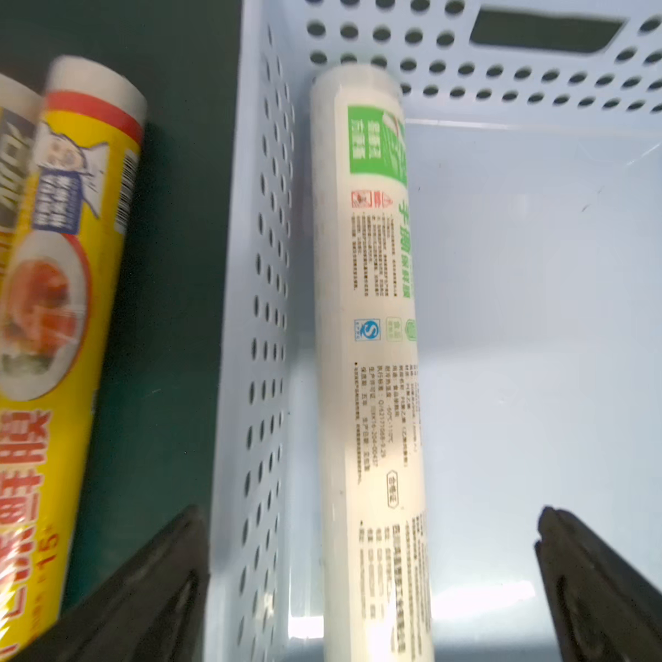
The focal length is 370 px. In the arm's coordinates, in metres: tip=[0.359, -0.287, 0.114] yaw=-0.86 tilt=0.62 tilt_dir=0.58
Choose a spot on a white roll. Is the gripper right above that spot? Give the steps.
White roll: at (378, 592)
Where the gripper would land: (367, 478)
Gap right in the picture ~ 0.004 m
Gap up in the picture ~ -0.039 m
Picture right, in the arm's axes = (cos(yaw), sin(yaw)) = (cos(-0.86), sin(-0.86)) = (0.652, -0.758)
Picture up, in the arm's axes = (-sin(yaw), cos(yaw)) = (0.758, 0.652)
Move = gap right * picture right + gap up * picture up = 0.004 * (0.652, -0.758) + (-0.039) * (0.758, 0.652) = (-0.027, -0.028) m
New position = tip + move = (0.359, -0.287) + (-0.027, -0.028) = (0.332, -0.315) m
Distance to move = sqrt((-0.027)**2 + (-0.028)**2) = 0.039 m
Lined up (within 0.02 m)? 0.039 >= 0.02, so no
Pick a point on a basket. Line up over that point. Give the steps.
Basket: at (661, 305)
Where the gripper would land: (367, 478)
Gap right in the picture ~ 0.174 m
Gap up in the picture ~ 0.077 m
Picture right, in the arm's axes = (cos(yaw), sin(yaw)) = (cos(-0.86), sin(-0.86)) = (0.652, -0.758)
Picture up, in the arm's axes = (-sin(yaw), cos(yaw)) = (0.758, 0.652)
Move = gap right * picture right + gap up * picture up = 0.174 * (0.652, -0.758) + 0.077 * (0.758, 0.652) = (0.172, -0.082) m
New position = tip + move = (0.359, -0.287) + (0.172, -0.082) = (0.531, -0.369) m
Distance to move = sqrt(0.172**2 + (-0.082)**2) = 0.191 m
Lined up to begin with (within 0.02 m)? 0.191 >= 0.02, so no
